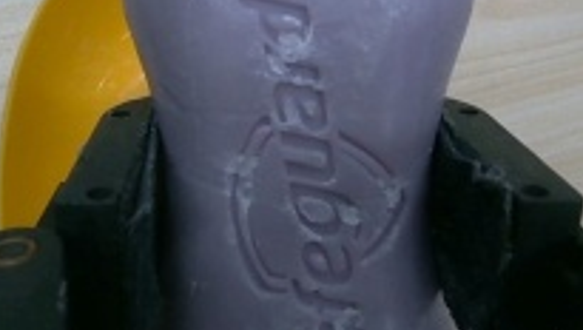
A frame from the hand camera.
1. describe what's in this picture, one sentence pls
A pale purple soap-like bar with lettering on it sits between two black gripper jaws, with a yellow curved object and a light wood-look surface behind.
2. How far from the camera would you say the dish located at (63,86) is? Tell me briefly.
Depth: 14.0cm.
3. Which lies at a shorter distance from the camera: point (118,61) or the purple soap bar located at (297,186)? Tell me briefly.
The purple soap bar located at (297,186), it seems.
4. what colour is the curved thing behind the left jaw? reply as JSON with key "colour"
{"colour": "yellow"}
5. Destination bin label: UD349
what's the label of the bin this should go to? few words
Bin UD349
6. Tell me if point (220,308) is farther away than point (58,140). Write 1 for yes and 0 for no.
0
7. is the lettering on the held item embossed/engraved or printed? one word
Engraved
